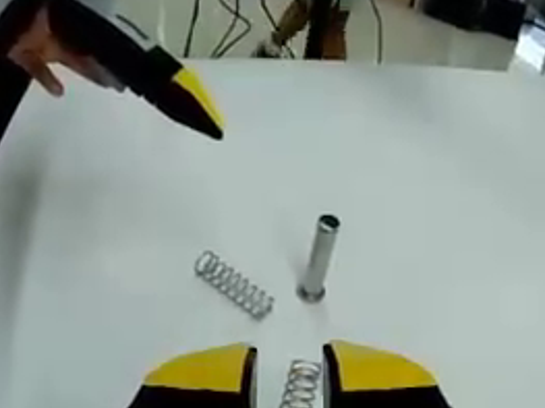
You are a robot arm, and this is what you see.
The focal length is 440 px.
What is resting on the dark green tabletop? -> The tabletop is white; springs and a metal tube are on it.
How far does point (156, 9) lie from the point of view of this shot? -> Approx. 304.3 centimeters
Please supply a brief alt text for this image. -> Gripper fingers above springs and a metal tube
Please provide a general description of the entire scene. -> The photo looks down at a white tabletop holding a coiled metal spring and an upright silver metal tube, with another spring near the bottom edge between a pair of black and yellow gripper fingers. A second black and yellow tool tip extends in from the upper left, close to a person's hand. Some cables and other unclear items are visible in the background beyond the table.
What's farther from the viewpoint: the pin near (320, 257) or point (523, 85)? -> Point (523, 85)
Which of point (272, 375) and point (342, 319) is the camera farther from? -> Point (342, 319)
